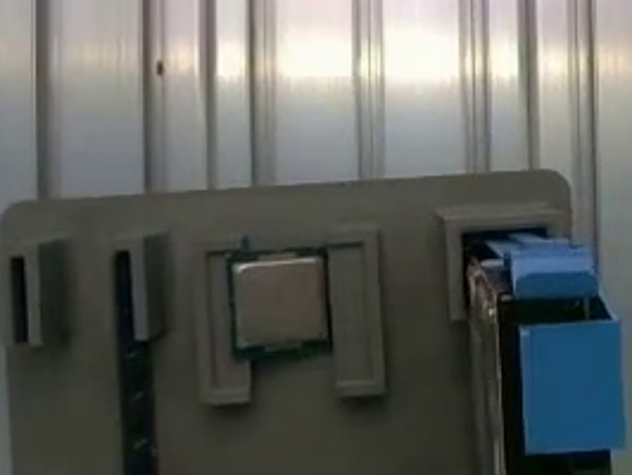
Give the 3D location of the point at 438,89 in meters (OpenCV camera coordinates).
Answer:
(0.046, -0.055, 0.347)

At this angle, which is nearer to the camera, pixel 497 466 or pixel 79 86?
pixel 497 466

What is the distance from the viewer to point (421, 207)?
0.341m

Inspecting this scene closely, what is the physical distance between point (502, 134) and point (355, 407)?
0.371 feet

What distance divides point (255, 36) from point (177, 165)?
5.6cm

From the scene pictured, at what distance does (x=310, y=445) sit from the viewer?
13.74 inches

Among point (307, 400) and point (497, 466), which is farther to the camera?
point (307, 400)

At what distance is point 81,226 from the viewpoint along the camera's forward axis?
355 mm

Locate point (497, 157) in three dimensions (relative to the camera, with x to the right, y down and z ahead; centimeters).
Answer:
(6.8, -3.0, 34.5)

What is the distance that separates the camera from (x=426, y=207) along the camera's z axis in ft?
1.117

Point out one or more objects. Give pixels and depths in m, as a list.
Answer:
- disk (545, 355): 0.188 m
- small silver square chip (281, 295): 0.339 m

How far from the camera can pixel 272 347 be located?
1.118 feet

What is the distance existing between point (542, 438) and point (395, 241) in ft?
0.519

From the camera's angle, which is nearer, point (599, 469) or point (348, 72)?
point (599, 469)

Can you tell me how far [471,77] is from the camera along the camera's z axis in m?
0.349

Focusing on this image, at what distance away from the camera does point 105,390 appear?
14.03 inches

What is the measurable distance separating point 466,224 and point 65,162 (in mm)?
155

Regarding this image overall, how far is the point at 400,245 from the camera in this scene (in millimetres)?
342
